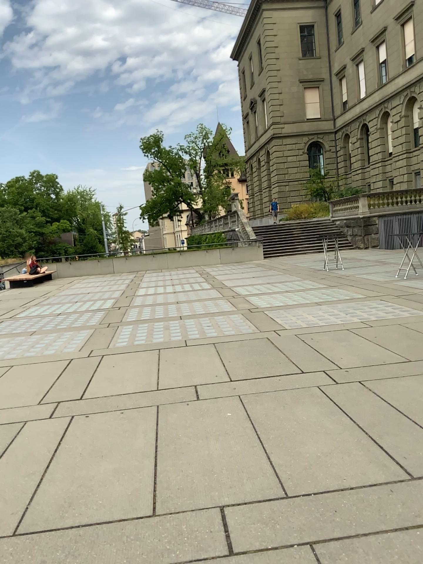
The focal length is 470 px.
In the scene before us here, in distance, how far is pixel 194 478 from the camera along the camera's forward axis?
289 centimetres

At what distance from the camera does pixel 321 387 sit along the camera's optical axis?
4.27 meters

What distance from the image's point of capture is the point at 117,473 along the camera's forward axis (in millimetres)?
3020

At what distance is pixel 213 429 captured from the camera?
141 inches

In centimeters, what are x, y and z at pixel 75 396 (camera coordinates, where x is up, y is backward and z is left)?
(-113, -457, 134)

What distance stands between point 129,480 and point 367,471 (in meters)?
1.45

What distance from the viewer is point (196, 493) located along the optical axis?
2719mm

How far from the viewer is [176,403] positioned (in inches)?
165

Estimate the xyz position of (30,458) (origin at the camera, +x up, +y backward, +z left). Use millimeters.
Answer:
(-1265, -3332, 1291)

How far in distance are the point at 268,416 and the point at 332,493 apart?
3.80 feet

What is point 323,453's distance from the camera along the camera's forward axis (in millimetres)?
3057

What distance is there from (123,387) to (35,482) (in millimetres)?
1777

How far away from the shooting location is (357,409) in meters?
3.73

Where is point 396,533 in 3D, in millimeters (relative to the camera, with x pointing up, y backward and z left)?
(-1210, -2242, -881)

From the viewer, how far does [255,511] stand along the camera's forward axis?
2.50m
